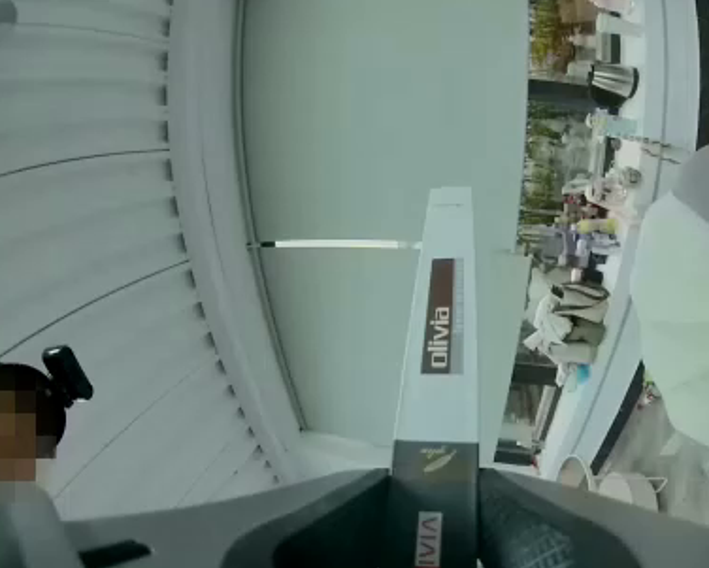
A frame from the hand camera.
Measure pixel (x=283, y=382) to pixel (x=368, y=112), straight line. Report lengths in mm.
2180 mm
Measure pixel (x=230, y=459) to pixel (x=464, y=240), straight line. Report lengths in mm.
2935 mm
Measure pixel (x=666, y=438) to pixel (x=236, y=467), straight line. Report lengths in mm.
3245 mm
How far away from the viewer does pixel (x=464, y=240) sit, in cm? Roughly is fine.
15 cm
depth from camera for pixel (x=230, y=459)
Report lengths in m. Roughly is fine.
2.31 m
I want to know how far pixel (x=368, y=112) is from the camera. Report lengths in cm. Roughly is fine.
149 cm
